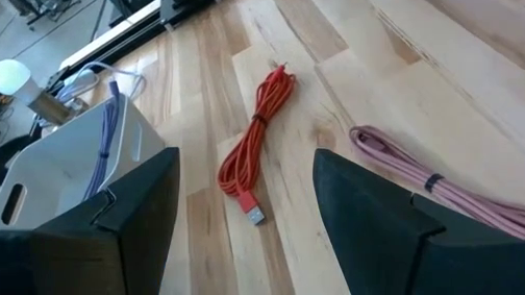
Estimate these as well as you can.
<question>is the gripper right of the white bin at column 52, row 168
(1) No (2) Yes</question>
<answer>(2) Yes</answer>
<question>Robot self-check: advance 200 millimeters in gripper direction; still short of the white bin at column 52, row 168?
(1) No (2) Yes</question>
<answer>(2) Yes</answer>
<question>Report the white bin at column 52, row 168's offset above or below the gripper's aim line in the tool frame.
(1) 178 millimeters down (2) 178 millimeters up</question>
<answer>(1) 178 millimeters down</answer>
